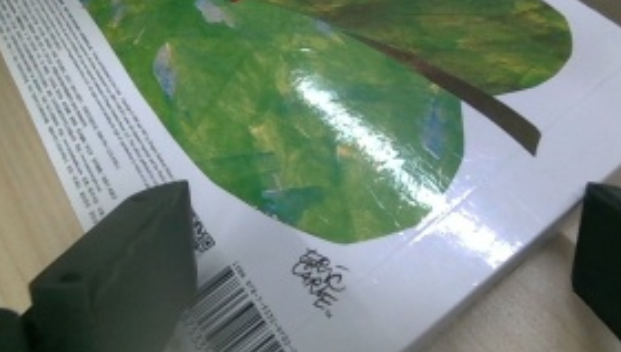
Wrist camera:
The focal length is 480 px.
| sensor-to-surface at 471,149 distance | 0.091 m |
| book pixel | 316,78 |
| the surface at 591,246 camera range | 0.079 m |
